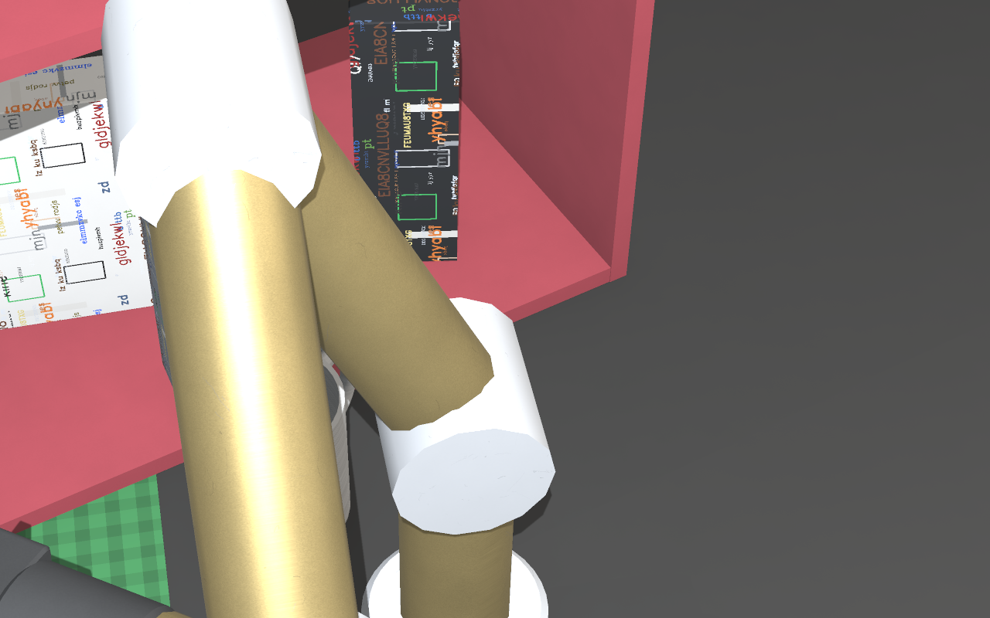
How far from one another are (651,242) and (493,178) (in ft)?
0.373

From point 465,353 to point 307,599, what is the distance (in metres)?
0.165

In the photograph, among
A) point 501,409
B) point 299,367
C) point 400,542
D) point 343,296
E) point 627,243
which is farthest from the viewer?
point 627,243

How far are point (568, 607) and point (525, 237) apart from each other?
0.910ft

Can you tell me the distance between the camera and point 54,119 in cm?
106.2

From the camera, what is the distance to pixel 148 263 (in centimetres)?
108.6

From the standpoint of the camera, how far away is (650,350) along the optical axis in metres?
1.188

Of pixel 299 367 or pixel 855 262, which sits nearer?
pixel 299 367

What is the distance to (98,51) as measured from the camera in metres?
1.375

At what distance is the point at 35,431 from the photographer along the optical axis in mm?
1114

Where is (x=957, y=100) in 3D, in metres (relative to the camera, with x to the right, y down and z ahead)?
(0.327, -0.148, 1.359)

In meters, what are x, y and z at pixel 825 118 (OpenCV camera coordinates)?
(0.231, -0.133, 1.343)

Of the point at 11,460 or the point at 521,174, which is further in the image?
the point at 521,174

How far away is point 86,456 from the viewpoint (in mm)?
1102

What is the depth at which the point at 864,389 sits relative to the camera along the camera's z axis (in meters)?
1.169

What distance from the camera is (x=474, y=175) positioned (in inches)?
50.14

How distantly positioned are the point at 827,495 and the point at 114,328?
1.444ft
